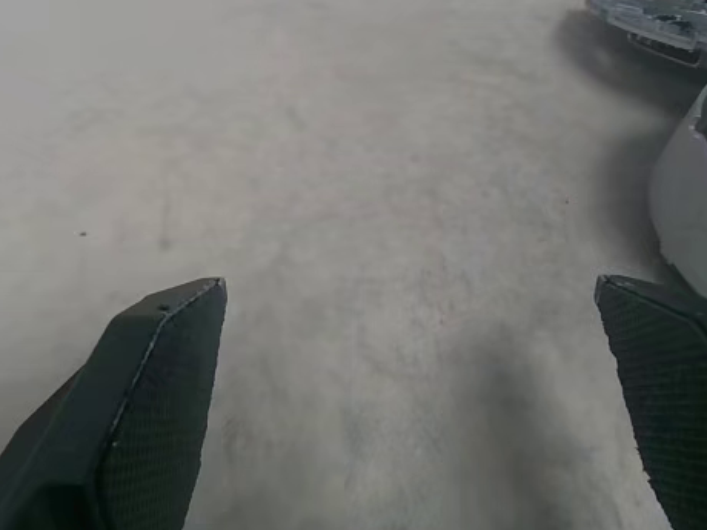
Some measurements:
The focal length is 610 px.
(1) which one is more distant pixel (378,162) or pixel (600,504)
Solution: pixel (378,162)
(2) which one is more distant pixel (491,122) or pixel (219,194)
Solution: pixel (491,122)
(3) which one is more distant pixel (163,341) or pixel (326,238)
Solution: pixel (326,238)
